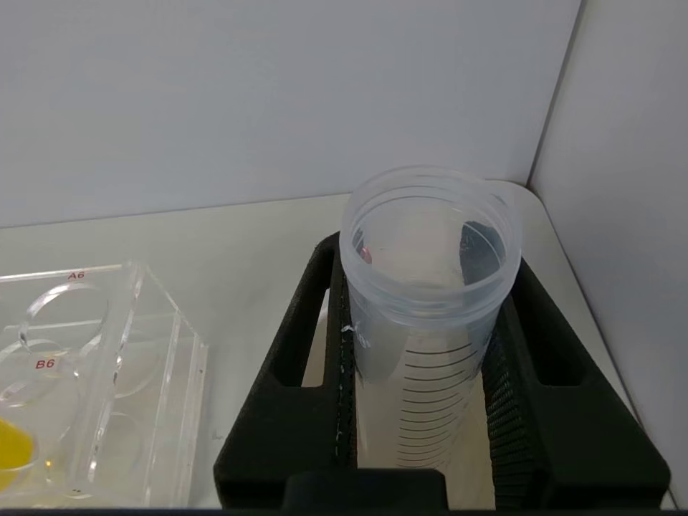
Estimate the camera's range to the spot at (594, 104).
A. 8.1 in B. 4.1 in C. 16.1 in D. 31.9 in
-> A. 8.1 in
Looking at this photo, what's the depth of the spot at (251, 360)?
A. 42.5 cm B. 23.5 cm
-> B. 23.5 cm
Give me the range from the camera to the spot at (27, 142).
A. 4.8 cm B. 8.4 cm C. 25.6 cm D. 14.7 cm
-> C. 25.6 cm
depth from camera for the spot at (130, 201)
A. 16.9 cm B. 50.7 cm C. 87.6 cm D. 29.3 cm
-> D. 29.3 cm
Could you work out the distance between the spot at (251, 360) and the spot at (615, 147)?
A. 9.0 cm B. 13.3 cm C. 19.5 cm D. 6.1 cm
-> C. 19.5 cm
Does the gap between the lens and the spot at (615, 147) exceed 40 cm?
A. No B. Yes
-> A. No
